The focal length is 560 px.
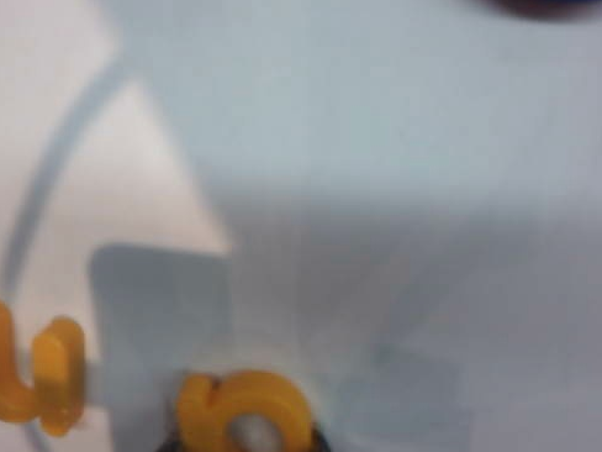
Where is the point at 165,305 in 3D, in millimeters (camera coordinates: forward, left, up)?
(97, 23, -14)

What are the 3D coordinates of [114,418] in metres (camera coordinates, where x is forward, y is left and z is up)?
(0.109, 0.036, -0.037)

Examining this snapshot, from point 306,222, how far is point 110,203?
33 millimetres

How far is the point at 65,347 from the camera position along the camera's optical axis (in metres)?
0.102

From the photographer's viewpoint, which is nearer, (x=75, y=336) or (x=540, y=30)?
(x=540, y=30)

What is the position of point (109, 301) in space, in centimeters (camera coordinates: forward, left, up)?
(10.0, 3.4, -1.3)

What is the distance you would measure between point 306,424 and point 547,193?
53 millimetres

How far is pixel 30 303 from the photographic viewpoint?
0.104 meters

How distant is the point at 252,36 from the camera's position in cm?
7.8

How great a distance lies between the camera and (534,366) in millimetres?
87

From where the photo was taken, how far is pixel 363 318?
90 mm

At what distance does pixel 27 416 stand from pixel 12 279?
2.8cm

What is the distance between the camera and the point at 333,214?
85 mm

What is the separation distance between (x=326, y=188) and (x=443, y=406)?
0.042m

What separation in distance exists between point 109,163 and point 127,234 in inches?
0.48

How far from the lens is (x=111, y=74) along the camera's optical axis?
84 millimetres

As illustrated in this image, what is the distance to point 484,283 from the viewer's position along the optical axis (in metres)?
0.084

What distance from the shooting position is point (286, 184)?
3.34 inches

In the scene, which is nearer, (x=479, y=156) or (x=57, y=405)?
(x=479, y=156)
